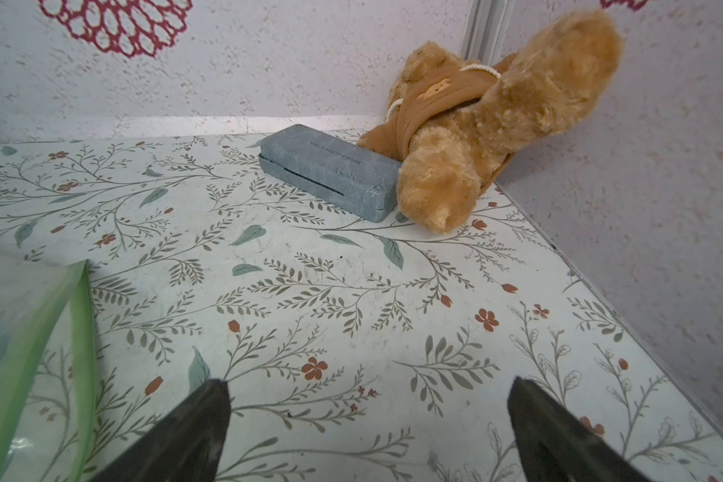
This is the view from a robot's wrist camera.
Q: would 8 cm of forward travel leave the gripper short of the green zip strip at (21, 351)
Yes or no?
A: no
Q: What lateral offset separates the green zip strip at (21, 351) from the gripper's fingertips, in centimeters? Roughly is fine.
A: left 16
